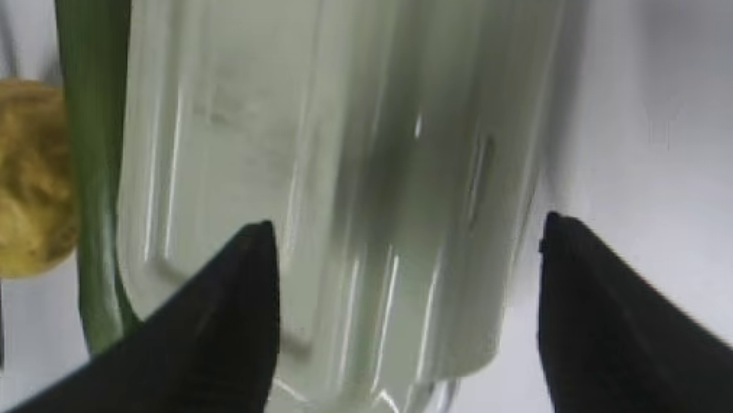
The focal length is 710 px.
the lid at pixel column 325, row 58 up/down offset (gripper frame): up by 2.5 centimetres
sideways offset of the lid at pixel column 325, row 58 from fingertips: left by 1.6 centimetres
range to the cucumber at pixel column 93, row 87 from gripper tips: 14.7 centimetres
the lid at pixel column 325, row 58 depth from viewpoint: 14.2 centimetres
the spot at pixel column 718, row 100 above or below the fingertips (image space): above
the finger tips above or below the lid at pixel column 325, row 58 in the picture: below
